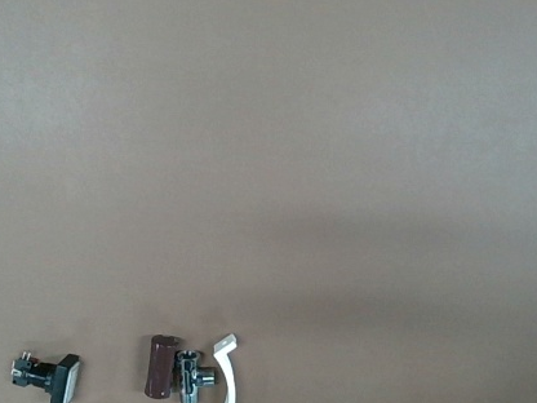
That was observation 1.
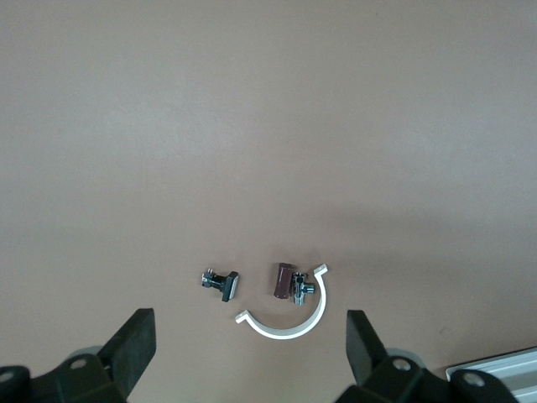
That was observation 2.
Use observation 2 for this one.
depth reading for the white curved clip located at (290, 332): 25 inches
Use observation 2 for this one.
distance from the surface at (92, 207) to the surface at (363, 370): 24 inches
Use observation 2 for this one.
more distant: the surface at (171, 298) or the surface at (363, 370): the surface at (171, 298)
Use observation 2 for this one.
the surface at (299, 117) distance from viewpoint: 23 inches
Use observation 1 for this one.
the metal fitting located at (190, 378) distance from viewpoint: 20 inches
